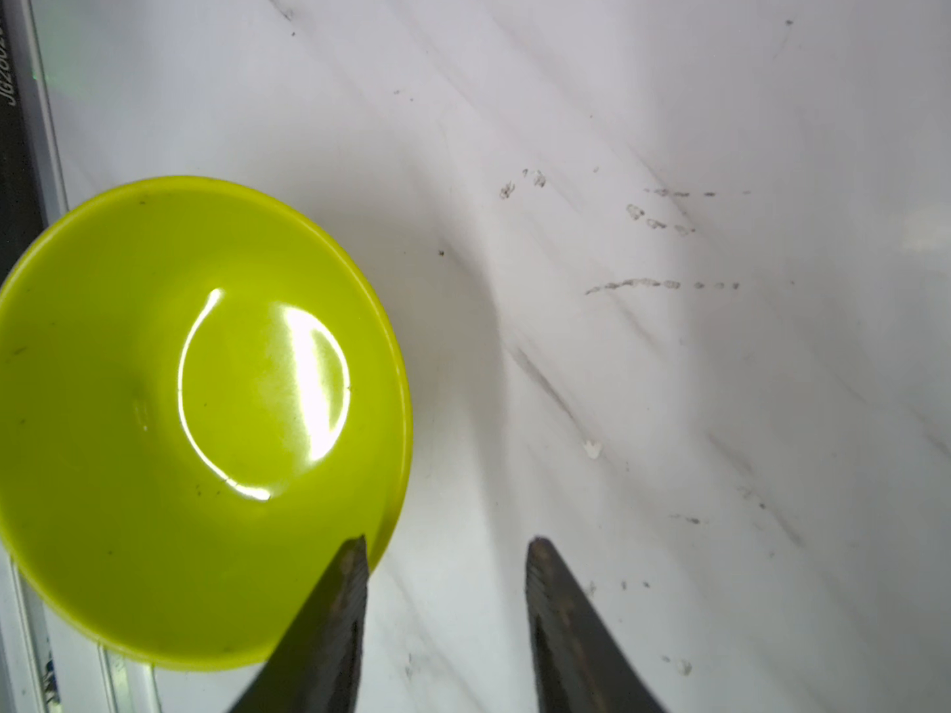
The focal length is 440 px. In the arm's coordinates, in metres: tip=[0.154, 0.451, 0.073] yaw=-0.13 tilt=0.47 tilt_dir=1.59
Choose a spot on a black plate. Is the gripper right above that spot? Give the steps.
Black plate: at (2, 43)
Spot straight below the gripper: (449, 468)
Error right in the picture ~ -0.162 m
Error up in the picture ~ 0.143 m
Picture right, in the arm's axes = (cos(yaw), sin(yaw)) = (cos(-0.13), sin(-0.13)) = (0.992, -0.130)
Picture up, in the arm's axes = (-sin(yaw), cos(yaw)) = (0.130, 0.992)
Move = error right * picture right + error up * picture up = -0.162 * (0.992, -0.130) + 0.143 * (0.130, 0.992) = (-0.142, 0.163) m
New position = tip + move = (0.154, 0.451) + (-0.142, 0.163) = (0.012, 0.614) m
Length of the move = sqrt((-0.142)**2 + 0.163**2) = 0.216 m
Lined up (within 0.02 m)? 0.216 >= 0.02, so no
